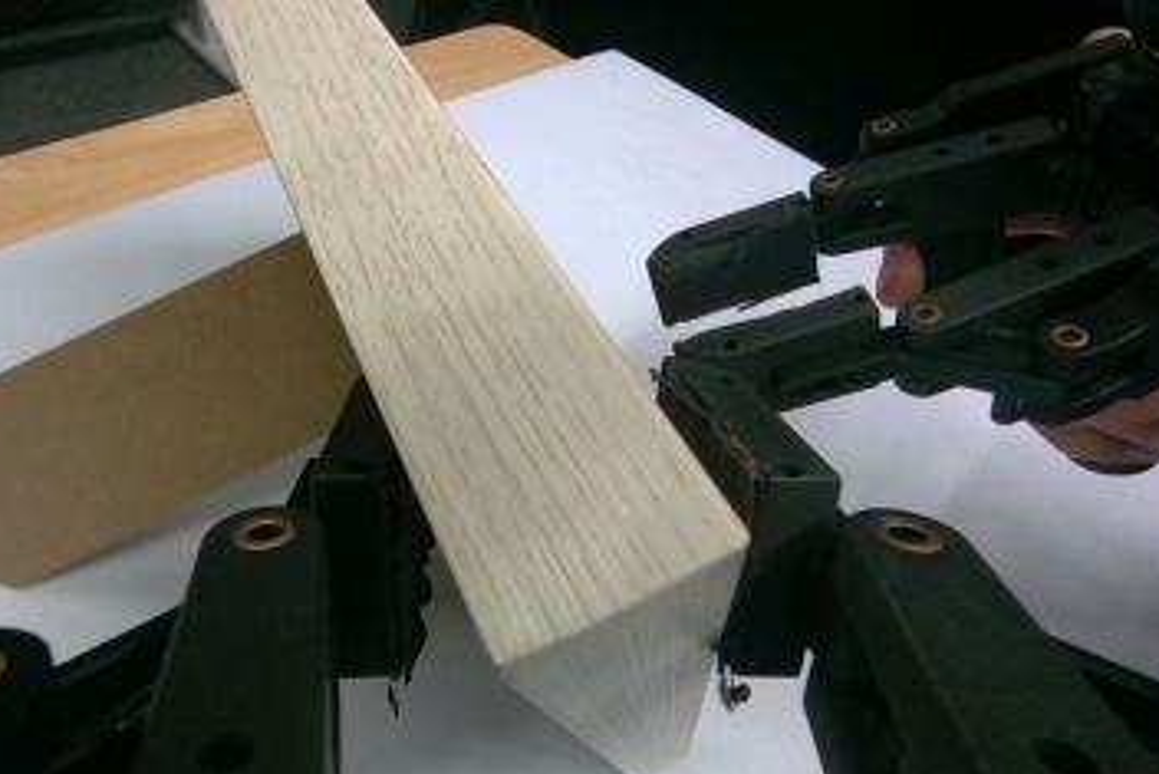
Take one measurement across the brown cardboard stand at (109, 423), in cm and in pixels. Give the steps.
Physical size ≈ 6.0 cm
Edge pixels: (70, 340), (157, 525)
Size in the image = √((157 − 70)² + (525 − 340)²) = 204 px
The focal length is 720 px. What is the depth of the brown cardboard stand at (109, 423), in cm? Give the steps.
Distance from the camera = focal length × physical size ÷ size in the image = 720 × 6.0 ÷ 204 = 21.2 cm
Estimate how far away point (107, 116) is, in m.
1.482
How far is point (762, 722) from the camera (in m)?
0.230
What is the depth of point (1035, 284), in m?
0.131
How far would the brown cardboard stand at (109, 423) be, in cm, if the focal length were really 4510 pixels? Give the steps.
Distance from the camera = focal length × physical size ÷ size in the image = 4510 × 6.0 ÷ 204 = 132.6 cm
